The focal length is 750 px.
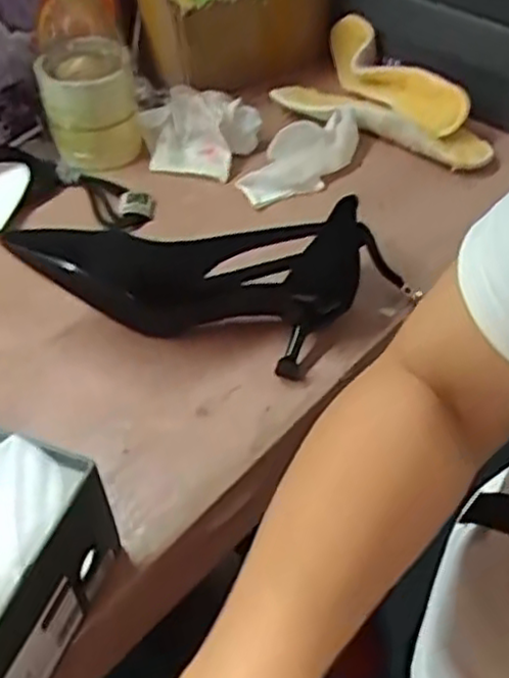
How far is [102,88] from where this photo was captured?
66.7cm

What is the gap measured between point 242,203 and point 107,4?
272 millimetres

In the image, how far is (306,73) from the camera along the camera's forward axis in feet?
2.801

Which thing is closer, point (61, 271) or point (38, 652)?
point (38, 652)

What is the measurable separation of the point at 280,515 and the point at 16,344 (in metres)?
0.333

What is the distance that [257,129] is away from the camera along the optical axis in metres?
0.733

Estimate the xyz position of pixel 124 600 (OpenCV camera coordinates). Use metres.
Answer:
(-0.078, 0.156, 0.435)

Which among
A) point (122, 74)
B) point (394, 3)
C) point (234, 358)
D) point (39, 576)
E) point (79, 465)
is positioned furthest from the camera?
point (394, 3)

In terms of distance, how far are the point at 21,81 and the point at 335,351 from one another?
413 millimetres

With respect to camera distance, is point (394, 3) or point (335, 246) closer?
point (335, 246)

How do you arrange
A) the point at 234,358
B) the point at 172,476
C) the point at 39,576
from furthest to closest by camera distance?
the point at 234,358
the point at 172,476
the point at 39,576

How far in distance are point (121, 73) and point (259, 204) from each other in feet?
0.575

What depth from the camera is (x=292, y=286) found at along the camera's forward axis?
1.774 feet

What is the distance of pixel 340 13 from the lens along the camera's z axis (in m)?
0.834

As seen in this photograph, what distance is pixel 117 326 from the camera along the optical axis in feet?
1.865

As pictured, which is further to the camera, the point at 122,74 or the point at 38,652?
the point at 122,74

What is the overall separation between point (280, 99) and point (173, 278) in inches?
13.15

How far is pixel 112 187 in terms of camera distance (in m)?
0.670

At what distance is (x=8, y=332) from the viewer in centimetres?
58.1

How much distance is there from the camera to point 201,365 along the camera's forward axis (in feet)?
1.801

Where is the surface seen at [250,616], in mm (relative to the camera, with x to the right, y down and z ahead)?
(-1, 97, 258)

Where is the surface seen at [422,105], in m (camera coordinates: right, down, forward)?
(0.162, -0.225, 0.737)

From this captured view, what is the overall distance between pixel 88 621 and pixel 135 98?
1.643ft
